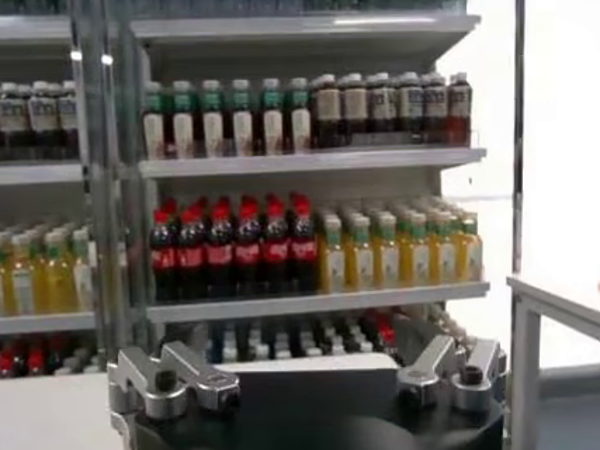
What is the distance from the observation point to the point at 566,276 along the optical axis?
3.409ft

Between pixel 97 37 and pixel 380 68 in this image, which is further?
pixel 380 68

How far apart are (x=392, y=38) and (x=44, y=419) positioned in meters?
1.184

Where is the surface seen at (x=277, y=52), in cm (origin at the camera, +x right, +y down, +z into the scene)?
(-6.6, -50.2, 136.2)

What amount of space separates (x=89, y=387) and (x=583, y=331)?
840 mm

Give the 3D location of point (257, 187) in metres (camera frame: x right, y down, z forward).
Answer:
(-0.133, -0.116, 1.461)

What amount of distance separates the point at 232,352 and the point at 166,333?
0.229m

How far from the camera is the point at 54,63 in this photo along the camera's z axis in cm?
131.0

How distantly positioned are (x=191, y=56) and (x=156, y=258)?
0.609 meters

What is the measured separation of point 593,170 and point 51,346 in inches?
73.74

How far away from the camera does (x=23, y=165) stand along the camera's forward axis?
1125 millimetres

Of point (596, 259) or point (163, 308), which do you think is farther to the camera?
point (596, 259)

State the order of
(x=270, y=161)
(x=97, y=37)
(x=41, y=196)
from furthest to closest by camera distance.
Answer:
(x=41, y=196) → (x=270, y=161) → (x=97, y=37)

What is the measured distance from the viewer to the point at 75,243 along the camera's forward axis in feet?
3.714

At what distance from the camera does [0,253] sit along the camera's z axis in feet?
3.655

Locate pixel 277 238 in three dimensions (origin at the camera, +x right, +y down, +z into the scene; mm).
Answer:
(-57, 34, 1169)

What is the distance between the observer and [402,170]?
1.540 metres

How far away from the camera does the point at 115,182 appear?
1026 millimetres

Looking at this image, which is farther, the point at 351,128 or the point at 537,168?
the point at 537,168

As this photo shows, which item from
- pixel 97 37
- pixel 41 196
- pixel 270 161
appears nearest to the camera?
pixel 97 37

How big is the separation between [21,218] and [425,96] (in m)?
1.210

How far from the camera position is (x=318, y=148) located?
121.5 centimetres

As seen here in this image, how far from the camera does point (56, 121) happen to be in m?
1.129
